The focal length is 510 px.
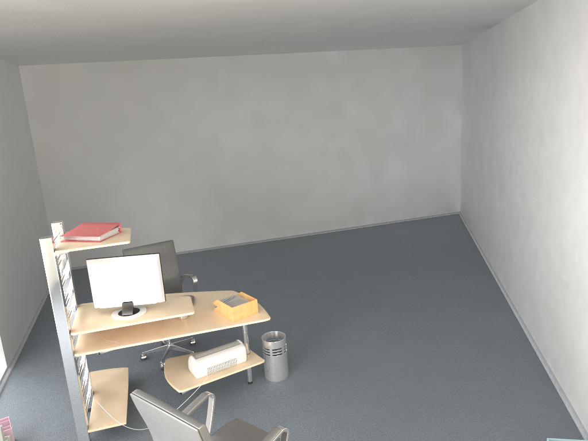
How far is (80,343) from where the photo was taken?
3.64m

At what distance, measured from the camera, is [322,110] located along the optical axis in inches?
329

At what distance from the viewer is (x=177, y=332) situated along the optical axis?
12.2 ft

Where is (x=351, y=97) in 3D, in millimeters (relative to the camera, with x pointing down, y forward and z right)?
(-2034, 8449, 948)

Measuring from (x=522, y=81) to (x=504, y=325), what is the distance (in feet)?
7.82

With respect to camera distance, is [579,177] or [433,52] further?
[433,52]

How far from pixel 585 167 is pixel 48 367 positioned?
15.8 ft

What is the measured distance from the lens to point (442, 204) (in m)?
9.39

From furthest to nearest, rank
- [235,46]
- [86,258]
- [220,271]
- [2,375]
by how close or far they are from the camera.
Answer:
[86,258], [220,271], [235,46], [2,375]

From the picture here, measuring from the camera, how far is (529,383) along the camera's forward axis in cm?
406

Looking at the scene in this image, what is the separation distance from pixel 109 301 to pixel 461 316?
350 cm

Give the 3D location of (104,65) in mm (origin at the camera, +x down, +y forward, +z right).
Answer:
(-2225, 7295, -2710)

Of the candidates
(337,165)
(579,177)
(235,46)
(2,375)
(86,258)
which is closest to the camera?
(579,177)

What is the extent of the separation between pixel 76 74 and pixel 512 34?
5.69 m

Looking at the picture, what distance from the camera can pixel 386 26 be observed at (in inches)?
212

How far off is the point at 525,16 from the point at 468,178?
13.0 ft

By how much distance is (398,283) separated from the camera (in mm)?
6317

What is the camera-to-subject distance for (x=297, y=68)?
8.09 meters

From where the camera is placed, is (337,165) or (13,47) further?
(337,165)

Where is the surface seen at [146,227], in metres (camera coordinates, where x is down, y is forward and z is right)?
(0.10, 7.95, -2.30)

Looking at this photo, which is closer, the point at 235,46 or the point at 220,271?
the point at 235,46

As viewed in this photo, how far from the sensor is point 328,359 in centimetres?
464

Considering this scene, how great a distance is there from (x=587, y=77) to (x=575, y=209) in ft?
2.93
